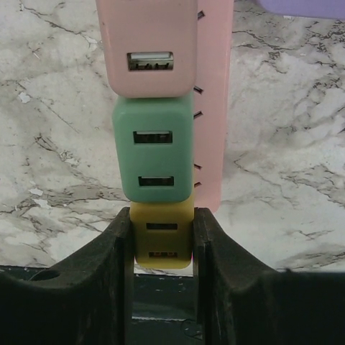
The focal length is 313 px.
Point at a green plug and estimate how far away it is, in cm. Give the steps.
Pixel: (154, 159)
Edge pixels: (116, 151), (192, 149)
Span in the image = √((192 − 116)² + (151 − 149)²) = 76 px
Physical span ≈ 2.4 cm
Depth = focal length × physical span ÷ span in the image = 313 × 2.4 ÷ 76 = 9.9 cm
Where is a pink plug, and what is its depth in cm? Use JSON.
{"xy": [146, 50], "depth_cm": 8.2}
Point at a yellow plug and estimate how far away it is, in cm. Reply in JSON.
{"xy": [163, 236], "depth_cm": 12.7}
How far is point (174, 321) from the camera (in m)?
0.305
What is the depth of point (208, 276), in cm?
7.1
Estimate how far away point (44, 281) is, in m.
0.066
